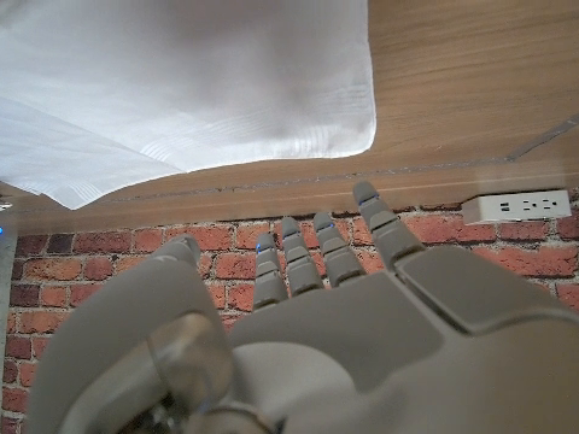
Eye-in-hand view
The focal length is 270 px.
Q1. What's the distance from my viewpoint to the surface at (230,95)?
A1. Around 7.2 inches.

Q2. What's the distance from my viewpoint to the surface at (177,113)?
A2. Around 7.8 inches.

Q3. What's the distance from my viewpoint to the surface at (141,218)?
A3. Around 23.2 inches.

Q4. What's the distance from my viewpoint to the surface at (395,47)?
A4. Around 6.2 inches.

Q5. What's the distance from my viewpoint to the surface at (19,253)?
A5. Around 29.4 inches.

Q6. What's the distance from my viewpoint to the surface at (45,165)?
A6. Around 10.8 inches.

Q7. How far from the camera would you say the surface at (417,177) is?
A7. Around 16.0 inches.

